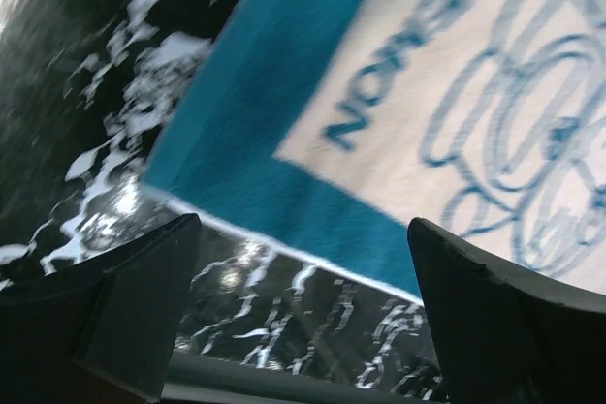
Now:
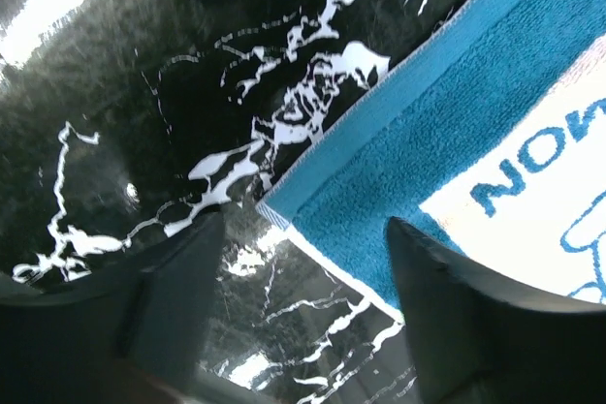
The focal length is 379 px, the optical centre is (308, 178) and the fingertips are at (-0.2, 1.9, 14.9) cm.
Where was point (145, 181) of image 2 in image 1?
[30, 190]
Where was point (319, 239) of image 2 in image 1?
[202, 203]
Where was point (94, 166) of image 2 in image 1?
out of view
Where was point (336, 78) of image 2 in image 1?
[167, 67]
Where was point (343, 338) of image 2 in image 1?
[265, 288]
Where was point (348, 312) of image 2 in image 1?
[259, 263]
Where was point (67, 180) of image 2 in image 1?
out of view
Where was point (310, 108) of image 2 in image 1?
[152, 97]
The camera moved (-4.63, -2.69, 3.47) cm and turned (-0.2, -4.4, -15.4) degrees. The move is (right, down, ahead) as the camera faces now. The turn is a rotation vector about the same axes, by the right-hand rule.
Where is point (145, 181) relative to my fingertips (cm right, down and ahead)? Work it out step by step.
In image 1: (30, 190)
Lens distortion: small
Without the rotation = (30, 190) rotated by (0.2, 4.4, 15.4) degrees = (79, 121)
Parallax in x = 79 − 145 = -66 px
Pixels from centre = 79 − 308 = -229 px
Depth = (focal length × move right − pixels from centre × move ahead) ÷ parallax = (379 × (-4.63) − (-229) × 3.47) ÷ (-66) = (-1754.77 − (-794.63)) ÷ (-66) = -960.14 ÷ (-66) = 14.5 cm
Right of the camera = (x − centre x) × depth ÷ focal length = (145 − 308) × 14.5 ÷ 379 = -6.2 cm
Down from the camera = (y − centre y) × depth ÷ focal length = (181 − 178) × 14.5 ÷ 379 = 0.1 cm
From the fingertips = (right, down, depth) − fingertips = (-6.2, 0.1, 14.5) − (-0.2, 1.9, 14.9) = (-6.0, -1.8, -0.4) cm
Would the fingertips close on that exact spot? no
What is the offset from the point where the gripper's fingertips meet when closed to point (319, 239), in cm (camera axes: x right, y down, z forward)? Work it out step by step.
In image 1: (202, 203)
Lens distortion: small
Without the rotation = (202, 203) rotated by (0.2, 4.4, 15.4) degrees = (230, 177)
Parallax in x = 230 − 319 = -89 px
Pixels from centre = 230 − 308 = -78 px
Depth = (focal length × move right − pixels from centre × move ahead) ÷ parallax = (379 × (-4.63) − (-78) × 3.47) ÷ (-89) = (-1754.77 − (-270.66)) ÷ (-89) = -1484.11 ÷ (-89) = 16.7 cm
Right of the camera = (x − centre x) × depth ÷ focal length = (319 − 308) × 16.7 ÷ 379 = 0.5 cm
Down from the camera = (y − centre y) × depth ÷ focal length = (239 − 178) × 16.7 ÷ 379 = 2.7 cm
From the fingertips = (right, down, depth) − fingertips = (0.5, 2.7, 16.7) − (-0.2, 1.9, 14.9) = (0.7, 0.8, 1.8) cm
Would the fingertips close on that exact spot? maybe
